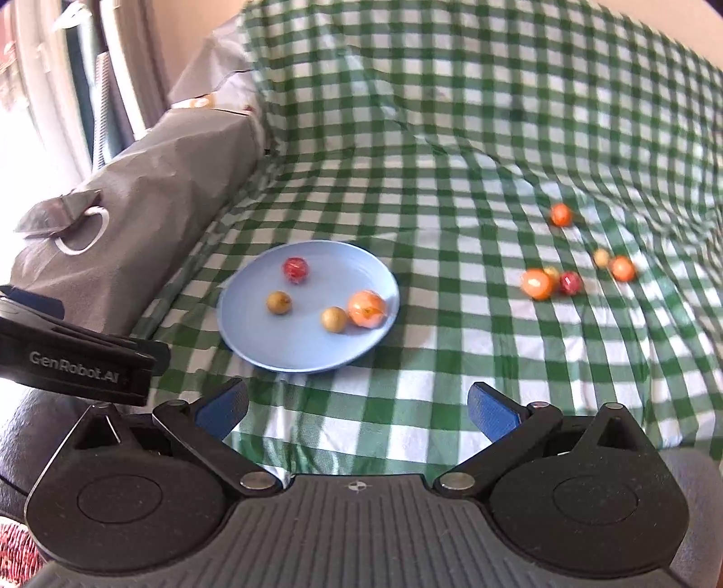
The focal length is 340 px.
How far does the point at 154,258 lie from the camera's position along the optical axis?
0.36 m

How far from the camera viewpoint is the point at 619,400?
10.53 inches

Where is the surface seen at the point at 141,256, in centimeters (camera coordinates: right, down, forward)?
(-25.6, -5.5, 33.4)

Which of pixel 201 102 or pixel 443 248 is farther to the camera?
pixel 201 102

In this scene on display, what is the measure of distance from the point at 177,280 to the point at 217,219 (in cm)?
14.8

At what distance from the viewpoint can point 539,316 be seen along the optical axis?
360mm

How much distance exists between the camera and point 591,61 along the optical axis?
0.45 meters

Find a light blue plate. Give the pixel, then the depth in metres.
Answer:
(271, 348), 0.341 metres

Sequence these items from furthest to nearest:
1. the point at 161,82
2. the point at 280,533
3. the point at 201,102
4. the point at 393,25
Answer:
1. the point at 161,82
2. the point at 201,102
3. the point at 393,25
4. the point at 280,533

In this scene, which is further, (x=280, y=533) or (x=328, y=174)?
(x=328, y=174)

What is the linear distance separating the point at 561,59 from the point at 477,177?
353 millimetres

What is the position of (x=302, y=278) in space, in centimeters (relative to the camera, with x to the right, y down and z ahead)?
(-7.0, -3.0, 41.0)

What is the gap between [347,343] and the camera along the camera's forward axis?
33.9 centimetres

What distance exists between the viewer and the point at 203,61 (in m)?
0.59

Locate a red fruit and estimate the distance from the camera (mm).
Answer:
[295,269], 400 mm

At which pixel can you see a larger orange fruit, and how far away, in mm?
(367, 308), 341 mm

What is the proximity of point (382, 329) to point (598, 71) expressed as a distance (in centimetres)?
71.9

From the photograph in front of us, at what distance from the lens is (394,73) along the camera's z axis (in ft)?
1.85

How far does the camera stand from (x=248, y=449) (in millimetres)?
274

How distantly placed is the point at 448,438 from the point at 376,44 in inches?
27.33
